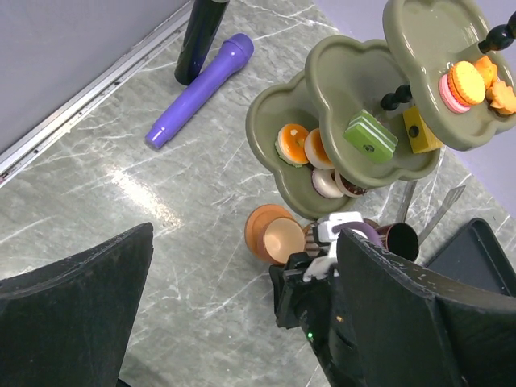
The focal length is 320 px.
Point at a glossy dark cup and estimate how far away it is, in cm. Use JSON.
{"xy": [398, 237], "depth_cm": 51.8}
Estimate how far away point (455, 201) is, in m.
0.676
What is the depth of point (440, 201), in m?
0.662
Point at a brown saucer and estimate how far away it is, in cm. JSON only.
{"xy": [268, 213], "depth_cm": 50.1}
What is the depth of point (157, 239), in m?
0.438
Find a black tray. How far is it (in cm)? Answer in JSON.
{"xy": [473, 260], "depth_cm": 66.9}
